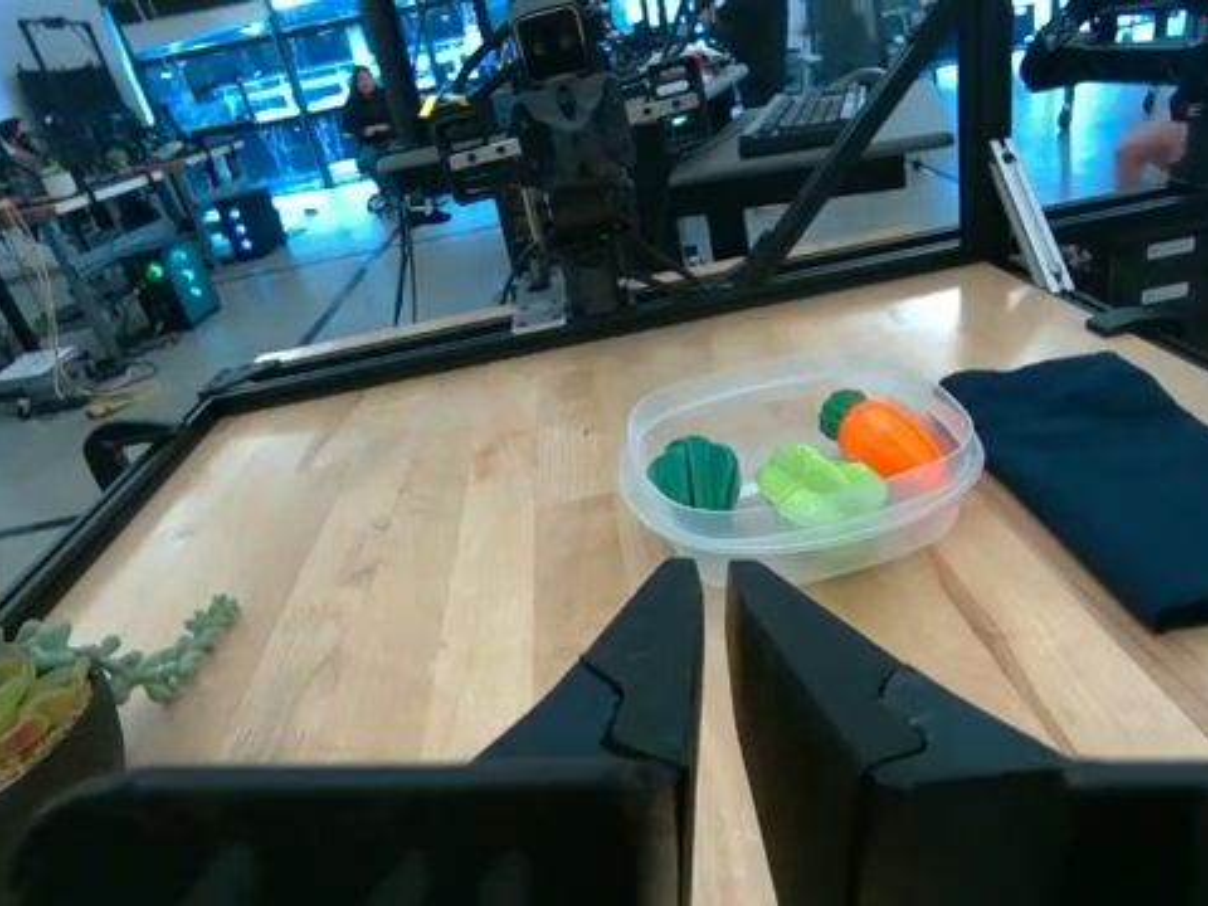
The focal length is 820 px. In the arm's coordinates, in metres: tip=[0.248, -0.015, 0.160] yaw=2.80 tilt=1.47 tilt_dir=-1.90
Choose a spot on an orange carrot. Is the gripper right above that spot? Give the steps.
Orange carrot: at (889, 439)
Spot straight below the gripper: below the image
Offset right in the image ≈ 0.095 m
Offset up in the image ≈ 0.286 m
Image right, in the arm's axes = (cos(yaw), sin(yaw)) = (cos(2.80), sin(2.80)) = (-0.942, 0.335)
Image up, in the arm's axes = (-sin(yaw), cos(yaw)) = (-0.335, -0.942)
Move = offset right · image right + offset up · image up = 0.095 · (-0.942, 0.335) + 0.286 · (-0.335, -0.942) = (-0.185, -0.238) m
Target = tip + move = (0.248, -0.015) + (-0.185, -0.238) = (0.063, -0.253) m
Length of the move = √((-0.185)² + (-0.238)²) = 0.301 m
Lined up (within 0.02 m)? 0.301 ≥ 0.02, so no
